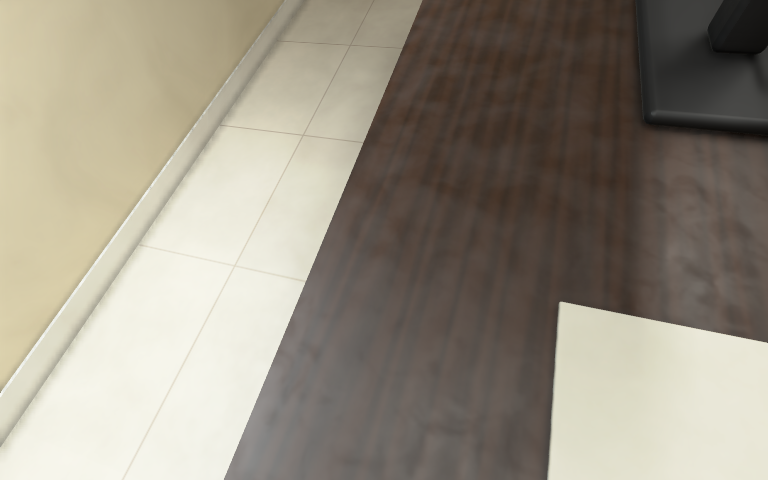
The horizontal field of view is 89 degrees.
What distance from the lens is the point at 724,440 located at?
10.22 inches

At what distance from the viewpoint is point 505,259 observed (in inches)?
13.88

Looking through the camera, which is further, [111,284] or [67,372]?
[111,284]

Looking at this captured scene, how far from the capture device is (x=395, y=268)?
0.361 meters

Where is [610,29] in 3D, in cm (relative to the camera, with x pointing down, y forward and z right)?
(-27.3, 50.6, 29.3)

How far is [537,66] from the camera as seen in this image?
48.5 centimetres

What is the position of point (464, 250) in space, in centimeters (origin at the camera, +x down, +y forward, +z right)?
(1.0, 36.2, 7.5)

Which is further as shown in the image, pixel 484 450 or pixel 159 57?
pixel 159 57

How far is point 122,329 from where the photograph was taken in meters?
1.195

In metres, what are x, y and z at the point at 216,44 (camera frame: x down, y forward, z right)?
(-0.782, 1.563, -0.670)

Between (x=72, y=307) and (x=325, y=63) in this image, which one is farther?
(x=325, y=63)

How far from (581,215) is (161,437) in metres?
1.138

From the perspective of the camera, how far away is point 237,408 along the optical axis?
1.033 m

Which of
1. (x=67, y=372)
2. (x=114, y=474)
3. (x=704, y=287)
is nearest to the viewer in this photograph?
(x=704, y=287)

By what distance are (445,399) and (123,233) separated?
53.58 inches

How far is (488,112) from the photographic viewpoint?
0.453 metres

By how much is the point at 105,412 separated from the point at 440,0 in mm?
1280

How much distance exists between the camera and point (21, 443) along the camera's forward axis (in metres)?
1.051

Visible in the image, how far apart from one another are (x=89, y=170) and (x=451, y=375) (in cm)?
130.1

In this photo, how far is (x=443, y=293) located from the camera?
13.48 inches

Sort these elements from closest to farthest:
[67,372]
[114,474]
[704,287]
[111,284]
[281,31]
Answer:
1. [704,287]
2. [114,474]
3. [67,372]
4. [111,284]
5. [281,31]

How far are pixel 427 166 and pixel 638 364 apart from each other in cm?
25.8

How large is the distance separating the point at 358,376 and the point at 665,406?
22.1cm
